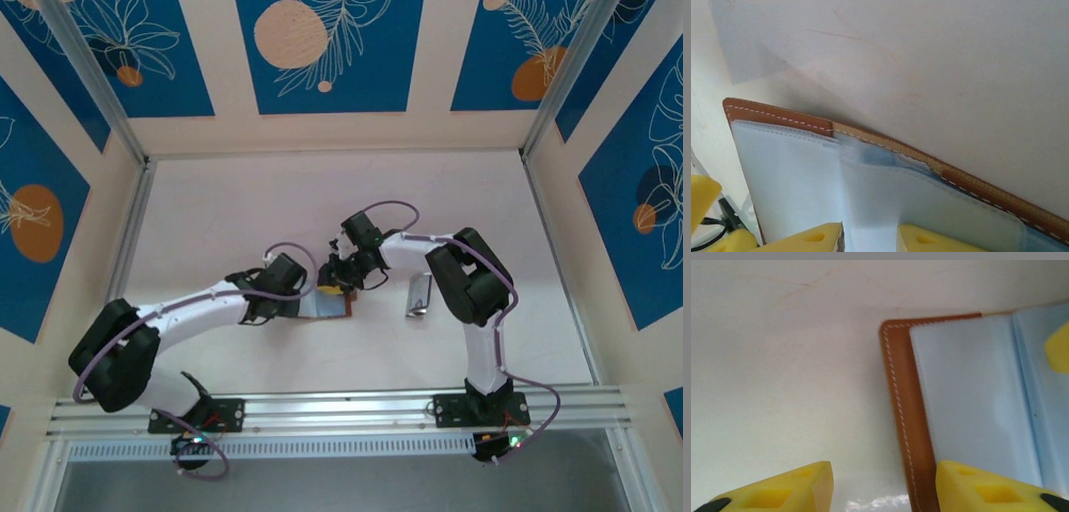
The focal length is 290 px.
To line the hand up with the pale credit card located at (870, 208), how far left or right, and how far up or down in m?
The planar move that aligns the end effector with the pale credit card located at (870, 208) is 0.000 m left and 0.008 m up.
